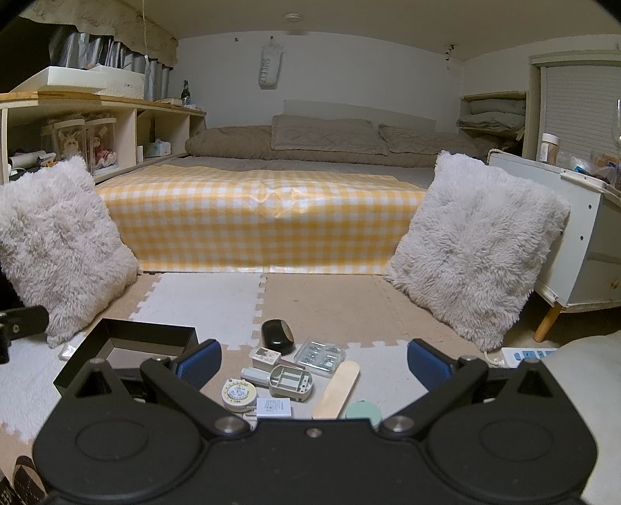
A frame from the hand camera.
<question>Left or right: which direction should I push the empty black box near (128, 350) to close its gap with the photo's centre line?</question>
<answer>right</answer>
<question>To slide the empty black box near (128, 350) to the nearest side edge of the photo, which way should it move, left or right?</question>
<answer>left</answer>
